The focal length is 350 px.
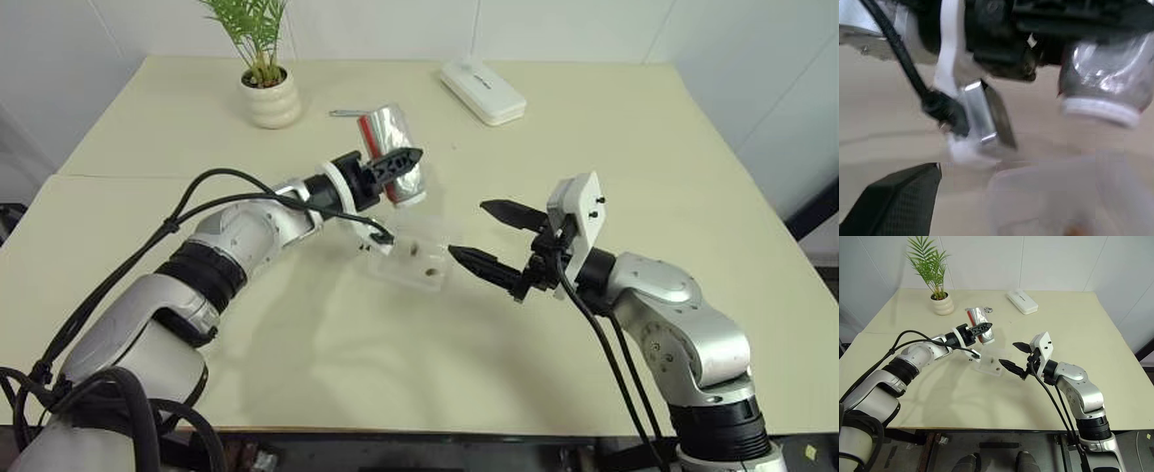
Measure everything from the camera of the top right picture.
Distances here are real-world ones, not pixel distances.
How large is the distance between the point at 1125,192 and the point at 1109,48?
0.14 metres

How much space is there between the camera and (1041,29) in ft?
0.55

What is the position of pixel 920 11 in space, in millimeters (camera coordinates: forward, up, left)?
(200, 57, 41)

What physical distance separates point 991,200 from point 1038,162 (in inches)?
2.32

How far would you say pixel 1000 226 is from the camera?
248 millimetres

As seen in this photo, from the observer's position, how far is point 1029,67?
19.0 cm

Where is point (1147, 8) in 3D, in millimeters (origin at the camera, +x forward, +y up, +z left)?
(147, 47, -65)

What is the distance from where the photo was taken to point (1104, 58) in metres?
0.16

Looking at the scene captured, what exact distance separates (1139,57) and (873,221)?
13.4 centimetres

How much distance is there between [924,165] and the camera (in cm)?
9.8

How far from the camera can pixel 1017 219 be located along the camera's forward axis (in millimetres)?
253

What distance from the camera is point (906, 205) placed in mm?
78

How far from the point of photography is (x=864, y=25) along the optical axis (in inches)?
8.18

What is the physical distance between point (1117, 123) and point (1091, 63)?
1.25 inches

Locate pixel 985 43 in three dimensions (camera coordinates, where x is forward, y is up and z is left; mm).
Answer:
(180, 37, 5)

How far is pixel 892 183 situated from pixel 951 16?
11.3cm

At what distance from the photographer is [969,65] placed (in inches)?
7.37
